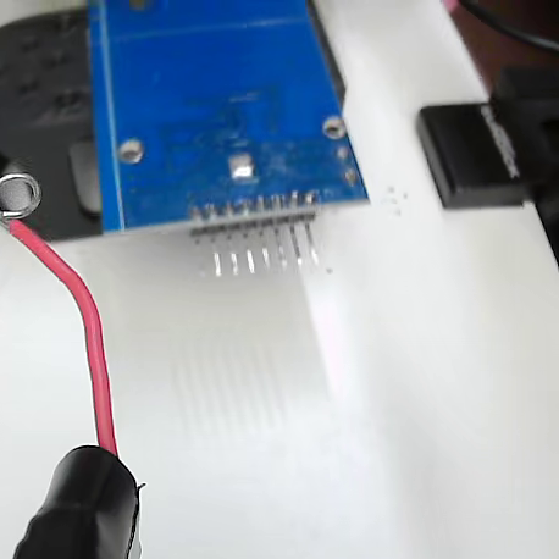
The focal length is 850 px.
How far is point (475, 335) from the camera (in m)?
0.33
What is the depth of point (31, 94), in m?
0.31
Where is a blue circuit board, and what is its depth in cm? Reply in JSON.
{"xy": [212, 84], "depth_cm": 30.5}
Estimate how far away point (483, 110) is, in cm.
38.0
